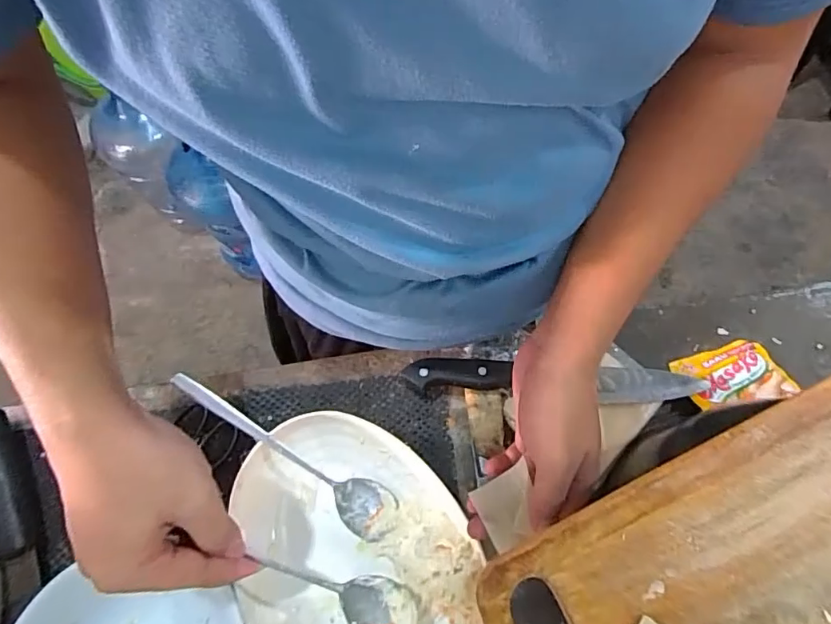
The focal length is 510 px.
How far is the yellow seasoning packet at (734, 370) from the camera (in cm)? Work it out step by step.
Edges: (669, 363), (800, 390)
Real size across the line of sight ≈ 11.8 cm
Size in pixels = √((800 − 669)² + (390 − 363)²) = 134 px
Distance = focal length × real size / size in pixels = 510 × 11.8 / 134 = 44.9 cm
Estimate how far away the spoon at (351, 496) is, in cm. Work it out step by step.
Edges: (180, 374), (380, 539)
Real size across the line of sight ≈ 20.1 cm
Size in pixels = √((380 − 180)² + (539 − 374)²) = 259 px
Distance = focal length × real size / size in pixels = 510 × 20.1 / 259 = 39.6 cm
